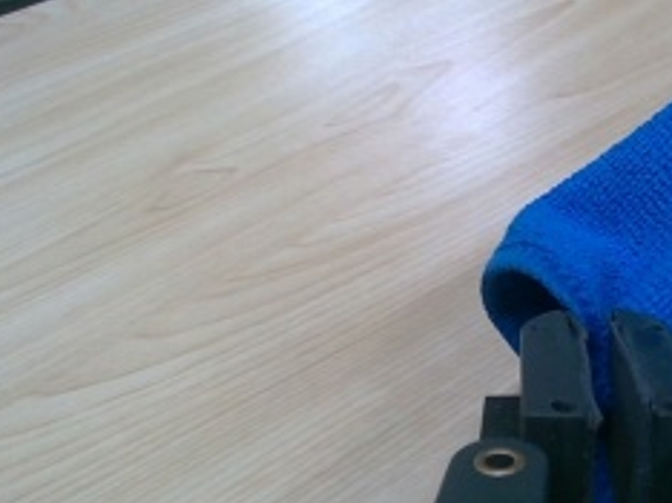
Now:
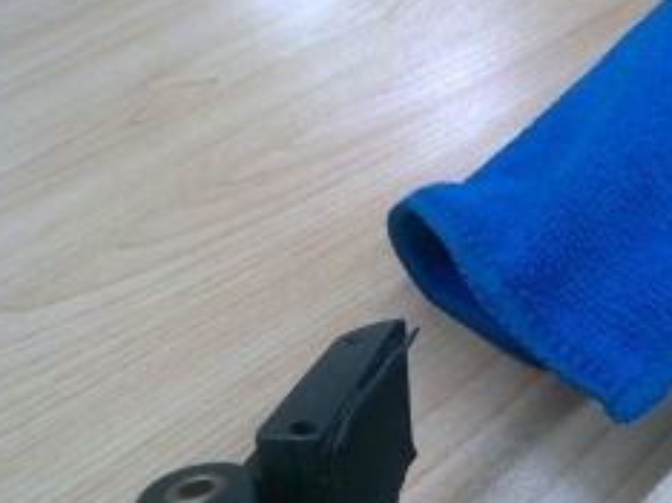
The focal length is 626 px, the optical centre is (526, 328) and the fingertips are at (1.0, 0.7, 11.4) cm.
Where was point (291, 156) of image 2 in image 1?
[300, 254]
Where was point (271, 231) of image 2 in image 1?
[277, 330]
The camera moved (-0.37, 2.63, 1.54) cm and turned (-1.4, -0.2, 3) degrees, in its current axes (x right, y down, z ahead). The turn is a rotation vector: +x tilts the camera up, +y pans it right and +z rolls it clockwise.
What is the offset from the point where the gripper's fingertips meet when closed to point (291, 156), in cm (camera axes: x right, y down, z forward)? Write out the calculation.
In image 1: (300, 254)
Lens distortion: small
With the camera's turn undone = (300, 254) rotated by (1.4, 0.2, -3) degrees = (298, 250)
Disparity in y = 250 - 156 = 94 px
Pixels from centre = 250 - 328 = -78 px
Depth = (focal length · move down - pixels from centre · move ahead) / disparity = (626 · 2.63 - (-78) · 1.54) / 94 = (1646.38 - (-120.12)) / 94 = 1766.5 / 94 = 18.8 cm
Right of the camera = (x - centre x) · depth / focal length = (291 - 526) · 18.8 / 626 = -7.1 cm
Down from the camera = (y - centre y) · depth / focal length = (156 - 328) · 18.8 / 626 = -5.2 cm
Offset = (right, down, depth) - fingertips = (-7.1, -5.2, 18.8) - (1.0, 0.7, 11.4) = (-8.1, -5.9, 7.4) cm
If I closed now, would that point be between the fingertips? no
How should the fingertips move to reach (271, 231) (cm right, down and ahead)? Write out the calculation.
In image 1: (277, 330)
Lens distortion: small
With the camera's turn undone = (277, 330) rotated by (1.4, 0.2, -3) degrees = (280, 328)
Disparity in y = 328 - 231 = 97 px
Pixels from centre = 328 - 328 = 0 px
Depth = (focal length · move down - pixels from centre · move ahead) / disparity = (626 · 2.63 - 0 · 1.54) / 97 = (1646.38 - 0) / 97 = 1646.38 / 97 = 17.0 cm
Right of the camera = (x - centre x) · depth / focal length = (271 - 526) · 17.0 / 626 = -6.9 cm
Down from the camera = (y - centre y) · depth / focal length = (231 - 328) · 17.0 / 626 = -2.6 cm
Offset = (right, down, depth) - fingertips = (-6.9, -2.6, 17.0) - (1.0, 0.7, 11.4) = (-7.9, -3.3, 5.6) cm
If I closed now, would that point be between the fingertips? no
